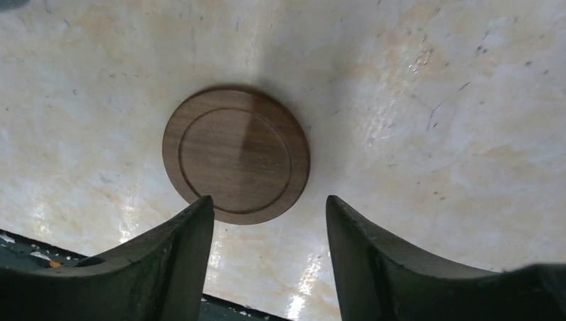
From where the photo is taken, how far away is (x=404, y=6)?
0.15 metres

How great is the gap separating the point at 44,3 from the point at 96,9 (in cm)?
3.0

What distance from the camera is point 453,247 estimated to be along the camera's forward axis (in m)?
0.20

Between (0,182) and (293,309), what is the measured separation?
237 millimetres

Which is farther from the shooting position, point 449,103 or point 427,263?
point 449,103

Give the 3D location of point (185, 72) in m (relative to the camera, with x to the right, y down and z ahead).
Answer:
(-0.055, -0.049, 0.171)

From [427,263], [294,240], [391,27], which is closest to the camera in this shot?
[427,263]

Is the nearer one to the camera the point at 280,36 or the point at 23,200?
the point at 280,36

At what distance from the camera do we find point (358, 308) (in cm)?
9.2

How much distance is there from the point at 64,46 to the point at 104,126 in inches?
1.96

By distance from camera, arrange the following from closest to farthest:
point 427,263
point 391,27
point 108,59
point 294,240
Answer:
point 427,263, point 391,27, point 108,59, point 294,240

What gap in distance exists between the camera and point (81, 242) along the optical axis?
0.23 metres

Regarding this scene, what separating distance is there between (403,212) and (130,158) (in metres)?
0.18

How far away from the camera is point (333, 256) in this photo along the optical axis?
0.433 ft

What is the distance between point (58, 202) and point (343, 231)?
0.22 metres

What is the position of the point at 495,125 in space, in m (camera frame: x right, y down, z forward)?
(0.114, -0.019, 0.165)

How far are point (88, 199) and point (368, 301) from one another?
0.21 metres

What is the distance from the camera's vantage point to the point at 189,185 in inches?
7.67

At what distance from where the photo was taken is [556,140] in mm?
165

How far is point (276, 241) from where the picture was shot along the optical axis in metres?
0.21

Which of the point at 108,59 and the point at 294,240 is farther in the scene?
the point at 294,240

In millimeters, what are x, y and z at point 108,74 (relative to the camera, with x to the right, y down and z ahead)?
(-102, -50, 176)

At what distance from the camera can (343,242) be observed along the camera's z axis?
11.1 cm
